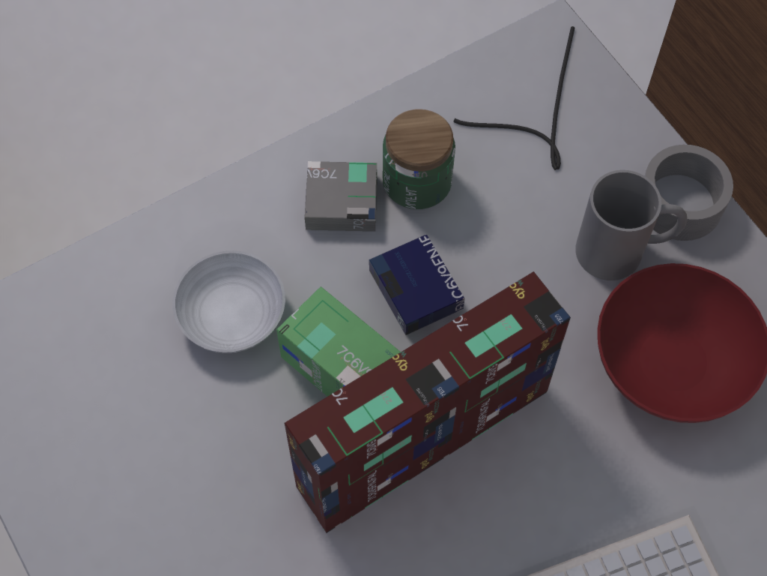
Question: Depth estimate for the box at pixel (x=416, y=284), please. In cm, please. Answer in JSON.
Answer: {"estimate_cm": 137}

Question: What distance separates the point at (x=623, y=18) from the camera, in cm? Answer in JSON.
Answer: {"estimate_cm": 259}

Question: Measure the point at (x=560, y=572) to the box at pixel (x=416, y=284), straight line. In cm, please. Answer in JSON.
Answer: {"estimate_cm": 34}

